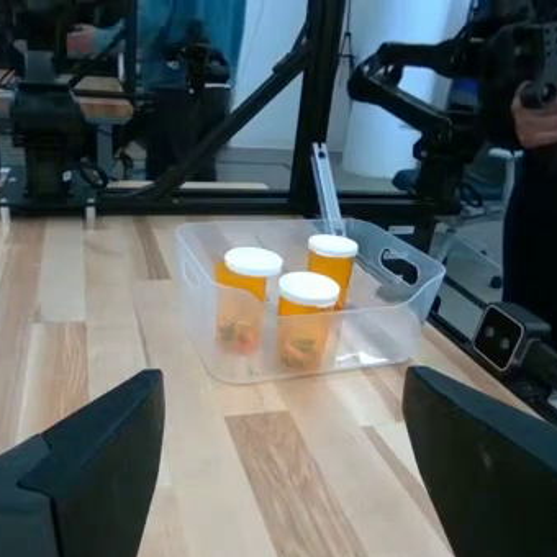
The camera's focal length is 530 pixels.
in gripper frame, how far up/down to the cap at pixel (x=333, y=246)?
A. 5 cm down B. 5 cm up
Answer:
A. 5 cm down
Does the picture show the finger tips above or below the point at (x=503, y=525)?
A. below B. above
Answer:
B. above
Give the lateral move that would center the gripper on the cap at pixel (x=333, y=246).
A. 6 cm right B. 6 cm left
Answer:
A. 6 cm right
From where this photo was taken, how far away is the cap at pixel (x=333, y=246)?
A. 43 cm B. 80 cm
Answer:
A. 43 cm
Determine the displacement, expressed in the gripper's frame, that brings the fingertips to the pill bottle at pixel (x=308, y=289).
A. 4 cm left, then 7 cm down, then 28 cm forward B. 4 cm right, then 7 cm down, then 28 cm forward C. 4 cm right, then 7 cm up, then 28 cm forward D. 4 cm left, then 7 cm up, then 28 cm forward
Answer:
B. 4 cm right, then 7 cm down, then 28 cm forward
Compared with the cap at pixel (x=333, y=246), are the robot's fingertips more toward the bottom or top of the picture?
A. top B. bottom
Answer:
B. bottom
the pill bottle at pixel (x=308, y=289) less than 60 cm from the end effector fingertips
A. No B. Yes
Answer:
B. Yes
